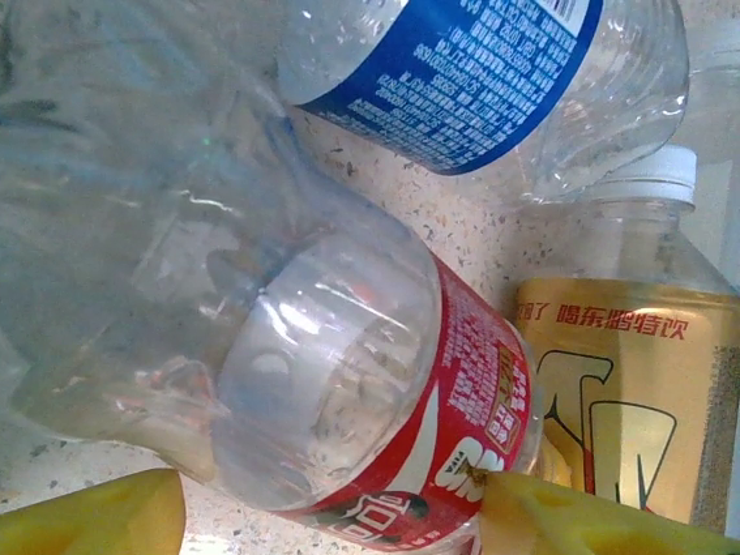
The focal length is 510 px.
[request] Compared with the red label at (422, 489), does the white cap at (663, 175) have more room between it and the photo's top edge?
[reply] No
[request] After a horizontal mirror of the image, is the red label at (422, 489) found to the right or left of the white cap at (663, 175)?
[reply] Right
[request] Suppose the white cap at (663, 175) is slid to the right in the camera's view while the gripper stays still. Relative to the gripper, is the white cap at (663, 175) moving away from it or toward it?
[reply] Away from it
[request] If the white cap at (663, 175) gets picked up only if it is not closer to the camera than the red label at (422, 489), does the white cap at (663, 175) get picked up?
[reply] Yes
